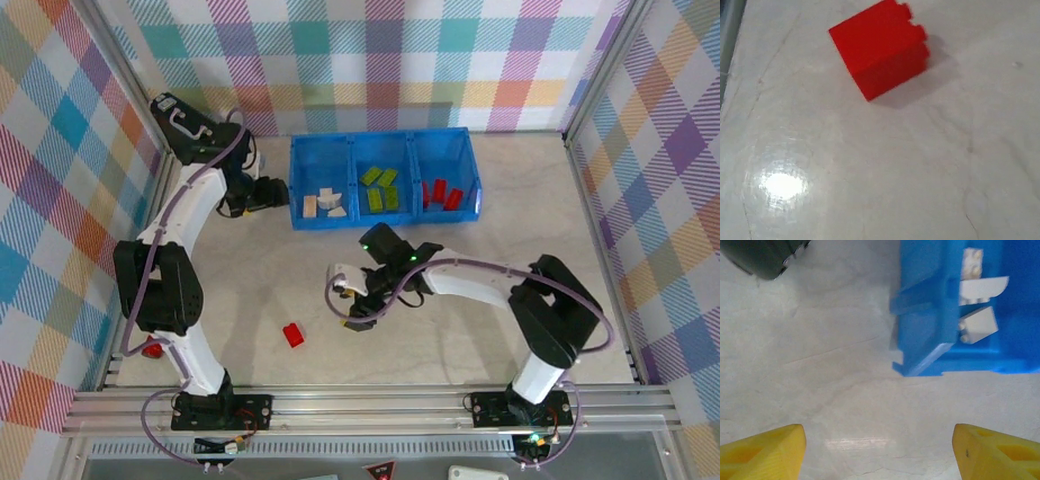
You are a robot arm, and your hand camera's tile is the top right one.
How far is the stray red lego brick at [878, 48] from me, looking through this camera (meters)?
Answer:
around 0.173m
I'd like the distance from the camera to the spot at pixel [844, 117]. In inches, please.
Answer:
around 7.8in
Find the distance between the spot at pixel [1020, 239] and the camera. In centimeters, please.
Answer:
around 15.4cm
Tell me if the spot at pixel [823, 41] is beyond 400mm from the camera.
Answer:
no
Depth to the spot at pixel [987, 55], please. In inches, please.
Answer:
around 7.5in
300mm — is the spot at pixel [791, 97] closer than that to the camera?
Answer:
yes
